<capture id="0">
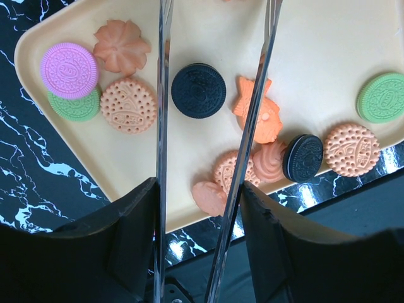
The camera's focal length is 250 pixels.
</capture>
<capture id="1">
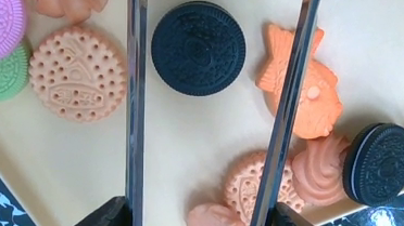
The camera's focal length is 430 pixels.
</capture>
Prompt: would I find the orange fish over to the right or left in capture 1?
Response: right

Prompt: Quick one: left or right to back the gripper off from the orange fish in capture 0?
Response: left

